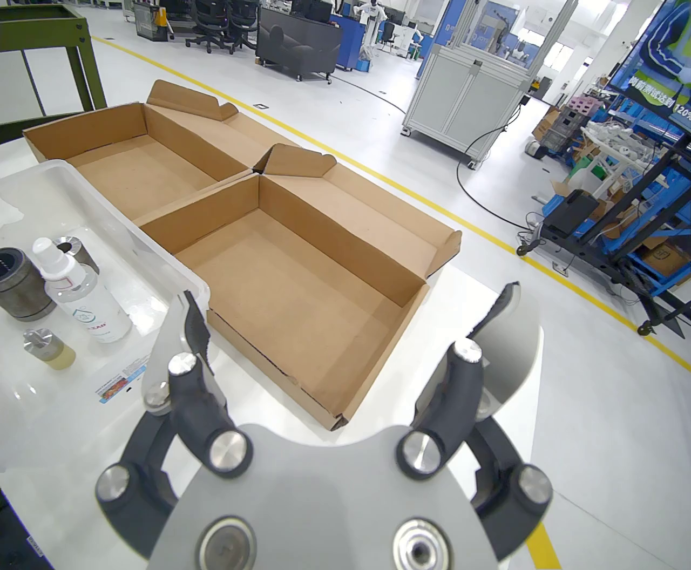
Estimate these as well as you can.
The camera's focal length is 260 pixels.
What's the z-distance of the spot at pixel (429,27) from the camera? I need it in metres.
5.541
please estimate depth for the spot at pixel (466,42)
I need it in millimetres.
2306
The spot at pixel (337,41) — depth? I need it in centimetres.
335.4
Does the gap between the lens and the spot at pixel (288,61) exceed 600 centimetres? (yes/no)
no
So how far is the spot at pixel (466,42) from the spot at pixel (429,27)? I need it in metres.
4.819
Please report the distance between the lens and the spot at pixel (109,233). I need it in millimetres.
324
